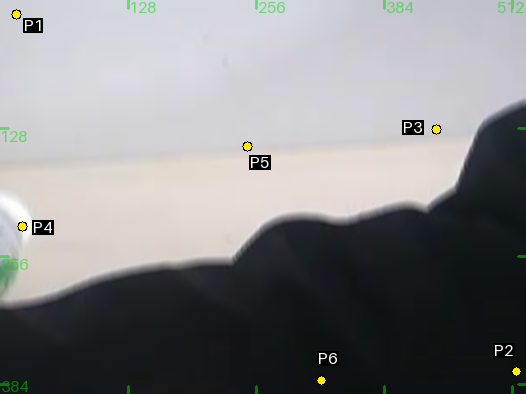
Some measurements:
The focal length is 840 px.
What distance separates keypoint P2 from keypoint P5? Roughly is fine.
roughly 48 cm
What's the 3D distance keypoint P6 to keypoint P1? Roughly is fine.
roughly 47 cm
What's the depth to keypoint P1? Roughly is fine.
roughly 64 cm
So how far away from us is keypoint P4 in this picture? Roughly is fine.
roughly 50 cm
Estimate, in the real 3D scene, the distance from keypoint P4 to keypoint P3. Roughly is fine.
roughly 39 cm
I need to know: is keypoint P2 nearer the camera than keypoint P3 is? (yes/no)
yes
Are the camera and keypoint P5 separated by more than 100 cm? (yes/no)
no
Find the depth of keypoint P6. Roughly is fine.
roughly 27 cm
